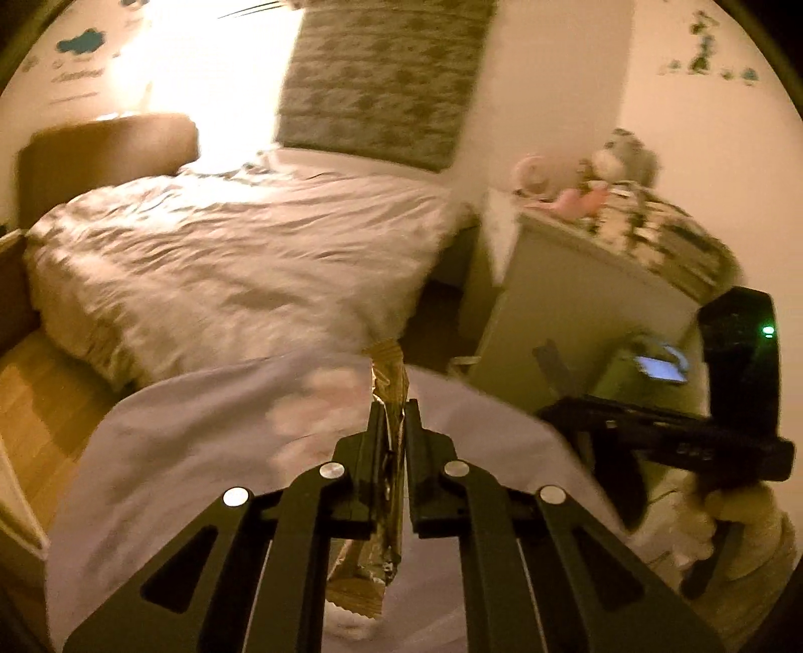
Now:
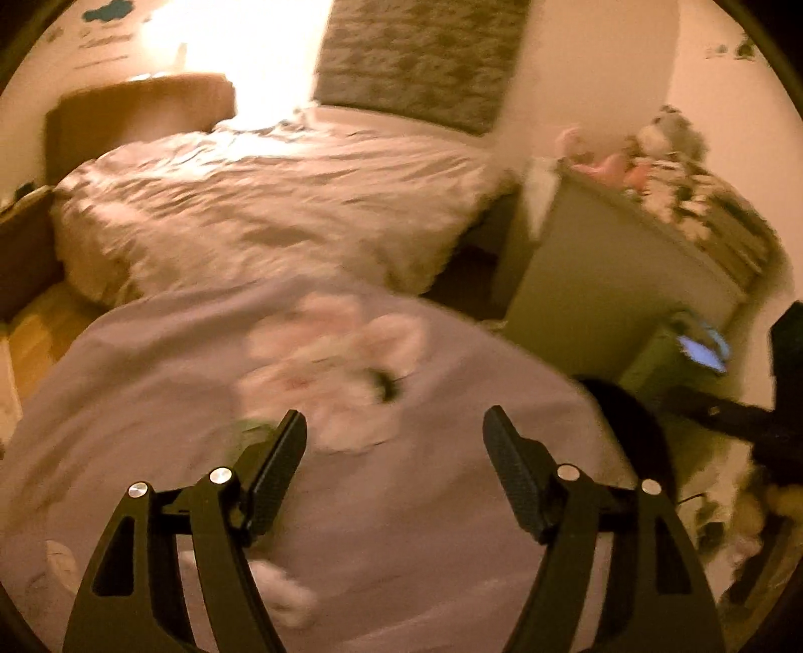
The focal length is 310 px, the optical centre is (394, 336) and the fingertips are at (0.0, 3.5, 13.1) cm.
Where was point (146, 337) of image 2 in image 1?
[176, 423]
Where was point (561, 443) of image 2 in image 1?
[535, 475]
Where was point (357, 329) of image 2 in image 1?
[360, 399]
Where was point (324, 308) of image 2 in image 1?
[329, 383]
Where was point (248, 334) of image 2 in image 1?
[270, 413]
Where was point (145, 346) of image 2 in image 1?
[176, 432]
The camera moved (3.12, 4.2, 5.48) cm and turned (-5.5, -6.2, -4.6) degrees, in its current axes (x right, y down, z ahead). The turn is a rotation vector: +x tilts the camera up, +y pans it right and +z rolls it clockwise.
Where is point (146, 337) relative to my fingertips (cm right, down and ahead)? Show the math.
In image 1: (176, 423)
Lens distortion: too large to triangulate
Depth by eye ≈ 21.0 cm
Right of the camera ≈ -22.0 cm
Down from the camera ≈ 0.1 cm
Offset = (right, down, depth) - fingertips = (-22.0, 0.1, 21.0) - (0.0, 3.5, 13.1) = (-22.0, -3.4, 7.9) cm
Between the fingers? no
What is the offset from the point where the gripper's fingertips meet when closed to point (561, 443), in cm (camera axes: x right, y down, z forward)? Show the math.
In image 1: (535, 475)
Lens distortion: too large to triangulate
Depth by eye ≈ 21.9 cm
Right of the camera ≈ 13.8 cm
Down from the camera ≈ 8.9 cm
Offset = (right, down, depth) - fingertips = (13.8, 8.9, 21.9) - (0.0, 3.5, 13.1) = (13.8, 5.4, 8.8) cm
Between the fingers? no
